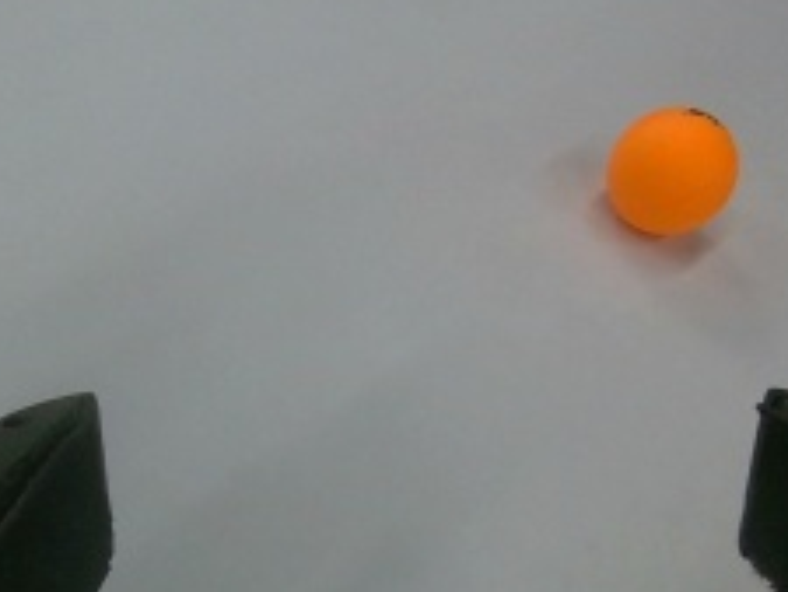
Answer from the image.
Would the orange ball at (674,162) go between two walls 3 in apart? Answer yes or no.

Yes

